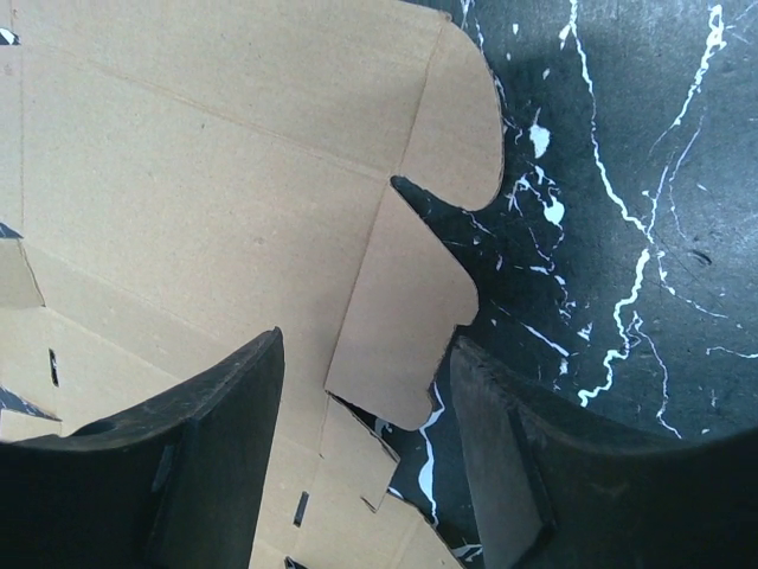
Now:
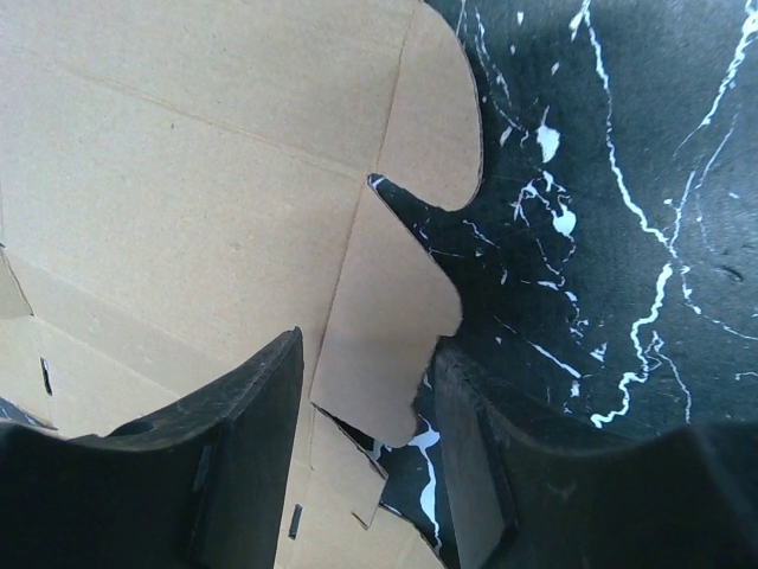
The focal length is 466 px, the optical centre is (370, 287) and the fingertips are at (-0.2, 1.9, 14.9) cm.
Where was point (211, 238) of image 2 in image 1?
[235, 233]
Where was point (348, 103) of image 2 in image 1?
[376, 110]
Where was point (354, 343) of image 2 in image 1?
[372, 332]
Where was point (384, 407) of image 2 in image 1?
[400, 392]
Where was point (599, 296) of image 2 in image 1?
[585, 280]
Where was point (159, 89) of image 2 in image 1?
[192, 91]
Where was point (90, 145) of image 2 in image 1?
[119, 141]
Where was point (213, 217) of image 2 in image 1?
[239, 213]
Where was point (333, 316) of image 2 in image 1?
[351, 307]
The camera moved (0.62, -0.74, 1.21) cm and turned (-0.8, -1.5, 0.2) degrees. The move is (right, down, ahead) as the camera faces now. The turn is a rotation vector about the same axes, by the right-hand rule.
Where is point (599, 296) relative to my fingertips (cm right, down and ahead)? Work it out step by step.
In image 1: (585, 280)
Lens distortion: small, but there's too little parallax to triangulate reliably
Depth ≈ 13.1 cm
Right of the camera = (x − centre x) × depth / focal length = (599 − 370) × 13.1 / 466 = 6.4 cm
Down from the camera = (y − centre y) × depth / focal length = (296 − 287) × 13.1 / 466 = 0.3 cm
Offset = (right, down, depth) − fingertips = (6.4, 0.3, 13.1) − (-0.2, 1.9, 14.9) = (6.6, -1.6, -1.8) cm
Would closing now pinch that exact spot? no
